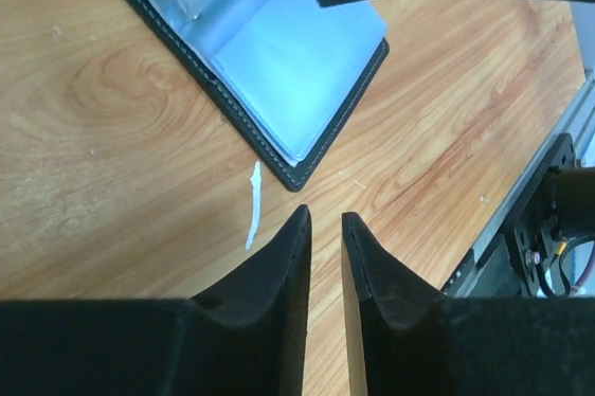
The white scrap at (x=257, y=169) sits 0.043 meters from the gripper's fingertips.
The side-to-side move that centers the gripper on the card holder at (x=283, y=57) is 0.019 meters to the left.
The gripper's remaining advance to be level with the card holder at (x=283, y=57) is 0.065 meters.
